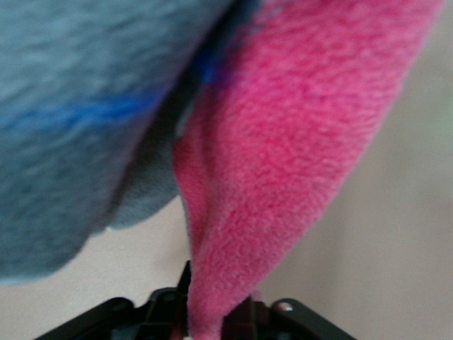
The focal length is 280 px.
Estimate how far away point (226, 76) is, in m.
0.079
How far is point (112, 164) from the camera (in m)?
0.086
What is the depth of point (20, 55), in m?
0.060
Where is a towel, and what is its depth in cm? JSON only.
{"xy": [297, 142], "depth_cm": 7.7}
